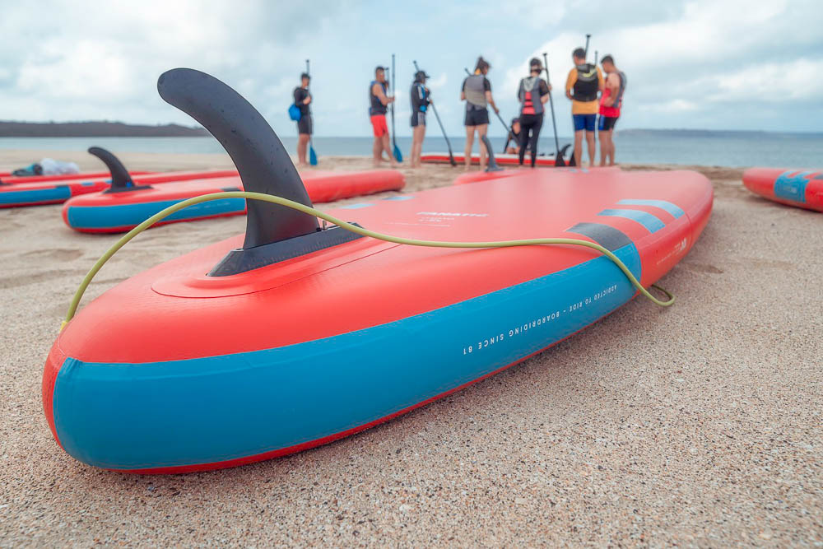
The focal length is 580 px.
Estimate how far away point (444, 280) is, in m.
2.20
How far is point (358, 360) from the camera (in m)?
2.04
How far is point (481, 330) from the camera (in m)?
2.20
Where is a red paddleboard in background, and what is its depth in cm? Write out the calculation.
Location: (169, 194)
Edges: (62, 214), (403, 179)
Span in the image = √((403 - 62)² + (214 - 179)²) = 343 px
Real span ≈ 261.7 cm
Depth = focal length × real span / span in the image = 580 × 261.7 / 343 = 442.5 cm
